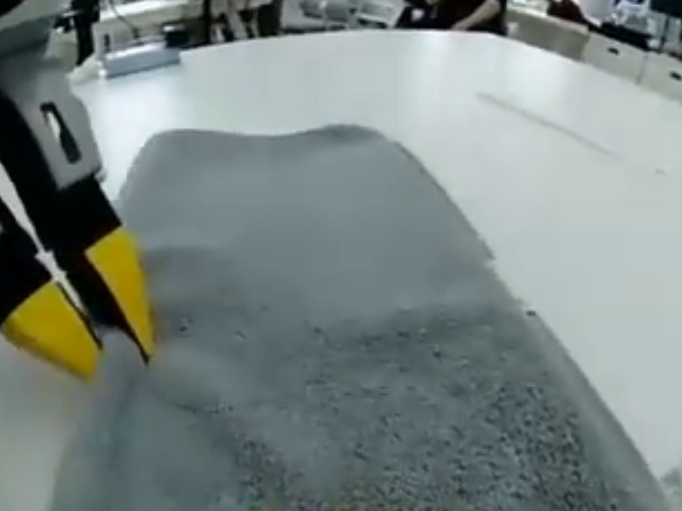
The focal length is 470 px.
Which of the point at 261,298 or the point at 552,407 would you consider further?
the point at 261,298

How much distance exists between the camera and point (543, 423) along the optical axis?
0.446 feet

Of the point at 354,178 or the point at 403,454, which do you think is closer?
the point at 403,454

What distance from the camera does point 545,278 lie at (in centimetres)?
22.2

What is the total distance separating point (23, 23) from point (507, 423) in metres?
0.207

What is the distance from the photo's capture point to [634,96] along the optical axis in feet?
2.317

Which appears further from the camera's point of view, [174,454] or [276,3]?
[276,3]

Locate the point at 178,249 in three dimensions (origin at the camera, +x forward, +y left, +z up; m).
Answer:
(0.219, 0.078, 0.004)

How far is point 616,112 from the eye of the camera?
56.1 cm

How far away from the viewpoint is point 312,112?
0.416m

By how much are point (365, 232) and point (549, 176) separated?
0.597ft

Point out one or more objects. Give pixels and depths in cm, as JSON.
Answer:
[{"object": "towel", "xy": [318, 365], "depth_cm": 16.4}]

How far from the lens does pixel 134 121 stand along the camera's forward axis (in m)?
0.408

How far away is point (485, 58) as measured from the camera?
0.741 meters

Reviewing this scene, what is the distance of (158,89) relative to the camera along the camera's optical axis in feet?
1.655

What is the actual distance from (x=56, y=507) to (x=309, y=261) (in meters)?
0.148

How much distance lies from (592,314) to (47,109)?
0.816 ft

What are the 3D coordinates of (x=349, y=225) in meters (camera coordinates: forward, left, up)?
(0.239, -0.005, 0.015)
